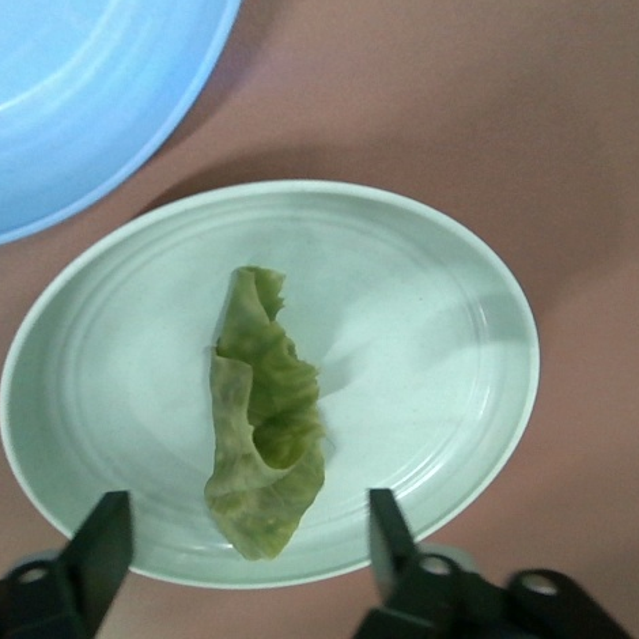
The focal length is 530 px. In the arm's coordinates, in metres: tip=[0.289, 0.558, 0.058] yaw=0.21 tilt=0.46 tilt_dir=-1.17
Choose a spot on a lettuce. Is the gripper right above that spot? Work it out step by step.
Lettuce: at (263, 415)
Going straight down, the gripper lands at: (247, 445)
Gap right in the picture ≈ 0.007 m
Gap up in the picture ≈ 0.004 m
Picture right, in the arm's axes = (cos(yaw), sin(yaw)) = (cos(0.21), sin(0.21)) = (0.978, 0.208)
Picture up, in the arm's axes = (-sin(yaw), cos(yaw)) = (-0.208, 0.978)
Move = gap right × picture right + gap up × picture up = 0.007 × (0.978, 0.208) + 0.004 × (-0.208, 0.978) = (0.006, 0.005) m
New position = tip + move = (0.289, 0.558) + (0.006, 0.005) = (0.295, 0.563) m
Length of the move = √(0.006² + 0.005²) = 0.008 m
Lined up (within 0.02 m)? 0.008 < 0.02, so yes
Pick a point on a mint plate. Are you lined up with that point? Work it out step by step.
Mint plate: at (446, 313)
Going straight down, the gripper lands at: (247, 445)
Gap right in the picture ≈ 0.074 m
Gap up in the picture ≈ 0.038 m
Picture right, in the arm's axes = (cos(yaw), sin(yaw)) = (cos(0.21), sin(0.21)) = (0.978, 0.208)
Picture up, in the arm's axes = (-sin(yaw), cos(yaw)) = (-0.208, 0.978)
Move = gap right × picture right + gap up × picture up = 0.074 × (0.978, 0.208) + 0.038 × (-0.208, 0.978) = (0.064, 0.053) m
New position = tip + move = (0.289, 0.558) + (0.064, 0.053) = (0.353, 0.611) m
Length of the move = √(0.064² + 0.053²) = 0.083 m
Lined up (within 0.02 m)? 0.083 ≥ 0.02, so no
